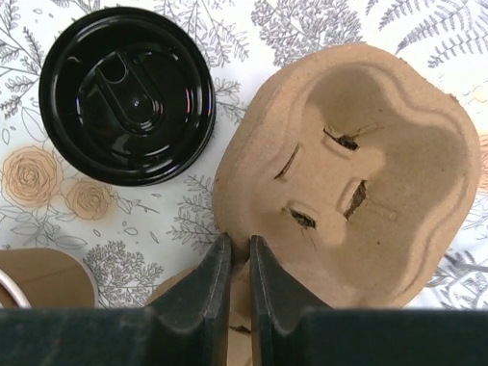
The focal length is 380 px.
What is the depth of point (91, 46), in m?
0.198
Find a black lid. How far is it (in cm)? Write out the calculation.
Position in the image: (127, 92)
Endpoints: (127, 8), (127, 184)
Apparent span = 184 − 8 = 176 px
Actual span ≈ 8.9 cm
Depth = focal length × actual span / apparent span = 380 × 8.9 / 176 = 19.2 cm
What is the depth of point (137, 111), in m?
0.208
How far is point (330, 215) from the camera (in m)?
0.201
